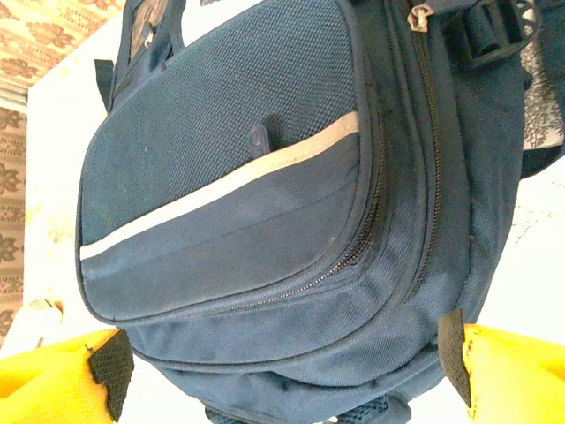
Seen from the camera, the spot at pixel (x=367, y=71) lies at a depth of 5.7 inches.
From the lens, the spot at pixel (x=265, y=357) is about 6.9 inches away.
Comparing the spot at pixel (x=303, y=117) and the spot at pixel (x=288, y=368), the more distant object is the spot at pixel (x=288, y=368).
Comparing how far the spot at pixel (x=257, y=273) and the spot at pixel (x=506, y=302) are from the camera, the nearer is the spot at pixel (x=257, y=273).
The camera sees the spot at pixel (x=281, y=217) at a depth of 6.1 inches.
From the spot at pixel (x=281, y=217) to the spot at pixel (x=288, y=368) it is 3.4 inches.
